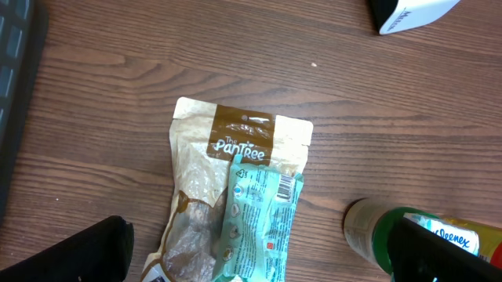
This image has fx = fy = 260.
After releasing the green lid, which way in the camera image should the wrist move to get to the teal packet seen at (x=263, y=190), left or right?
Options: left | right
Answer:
left
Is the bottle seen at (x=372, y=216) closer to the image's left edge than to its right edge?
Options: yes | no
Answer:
no
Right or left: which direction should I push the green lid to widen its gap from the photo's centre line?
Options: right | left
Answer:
right
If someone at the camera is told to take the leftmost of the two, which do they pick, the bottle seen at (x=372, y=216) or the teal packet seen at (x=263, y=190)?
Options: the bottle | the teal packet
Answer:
the teal packet
